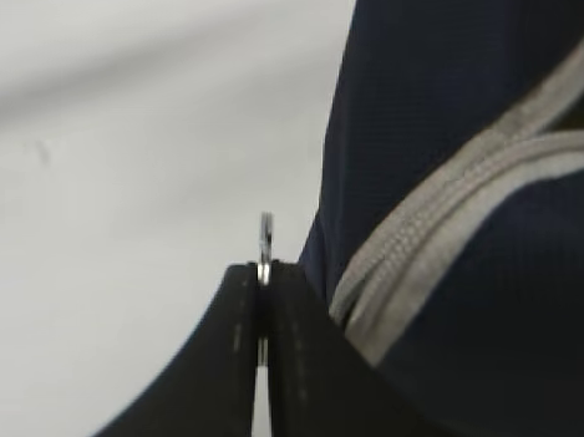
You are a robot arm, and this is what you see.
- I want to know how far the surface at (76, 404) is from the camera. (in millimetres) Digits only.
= 283
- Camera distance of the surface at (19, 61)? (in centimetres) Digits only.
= 52.7
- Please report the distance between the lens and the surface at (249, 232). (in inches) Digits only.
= 13.8
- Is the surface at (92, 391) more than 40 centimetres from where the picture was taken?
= nope
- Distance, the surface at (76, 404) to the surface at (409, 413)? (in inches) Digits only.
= 9.7
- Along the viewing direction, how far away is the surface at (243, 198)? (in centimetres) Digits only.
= 37.3
